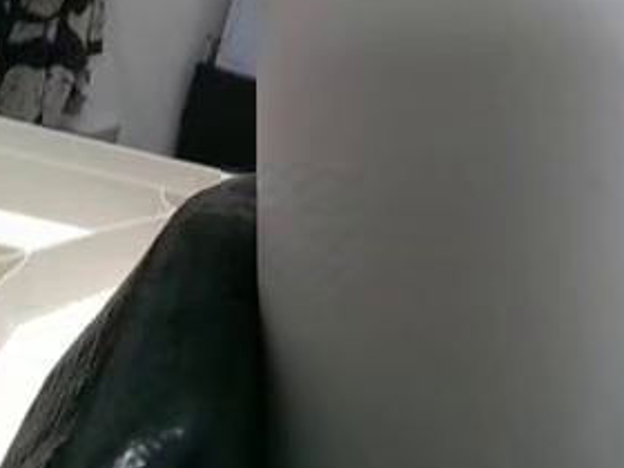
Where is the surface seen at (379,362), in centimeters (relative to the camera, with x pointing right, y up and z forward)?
(0.5, -0.9, 6.4)

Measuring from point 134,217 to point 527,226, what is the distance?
0.454 metres

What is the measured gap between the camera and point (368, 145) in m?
0.060

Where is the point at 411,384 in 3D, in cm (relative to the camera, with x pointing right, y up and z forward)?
(0.7, -1.0, 6.3)

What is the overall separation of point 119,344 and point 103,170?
44.9cm

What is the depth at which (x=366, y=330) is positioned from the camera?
0.208 ft

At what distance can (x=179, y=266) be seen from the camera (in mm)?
69

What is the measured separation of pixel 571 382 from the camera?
6.2 centimetres

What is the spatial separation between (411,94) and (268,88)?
0.013 metres

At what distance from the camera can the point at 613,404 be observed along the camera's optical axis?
0.207ft

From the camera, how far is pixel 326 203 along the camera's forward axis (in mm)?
63

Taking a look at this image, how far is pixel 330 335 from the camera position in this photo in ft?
0.213

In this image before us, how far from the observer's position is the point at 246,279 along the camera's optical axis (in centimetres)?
7.0

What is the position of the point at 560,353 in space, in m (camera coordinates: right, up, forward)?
(0.017, -0.008, 0.061)

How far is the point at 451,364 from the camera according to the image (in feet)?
0.203

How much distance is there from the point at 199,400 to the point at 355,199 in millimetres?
17

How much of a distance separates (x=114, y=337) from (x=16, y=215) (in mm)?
446
